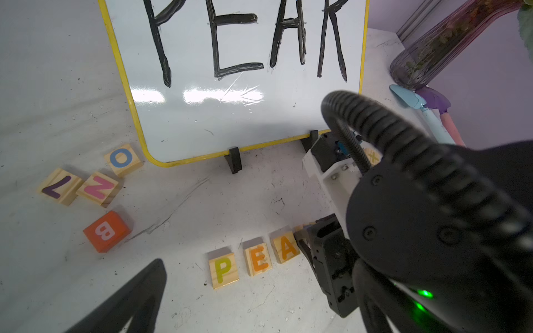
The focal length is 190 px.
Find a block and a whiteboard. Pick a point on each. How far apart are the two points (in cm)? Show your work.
Block: pixel (108, 230), depth ≈ 20.1 cm
Whiteboard: pixel (202, 116), depth ≈ 23.9 cm
Gap across the image ≈ 15.3 cm
Depth gap = 23.9 − 20.1 = 3.8 cm
Straight-line distance = √(gap across the image² + depth gap²) = √(15.3² + 3.8²) = 15.8 cm
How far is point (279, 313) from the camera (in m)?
0.230
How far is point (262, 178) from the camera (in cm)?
29.0
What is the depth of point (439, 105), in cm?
47.5
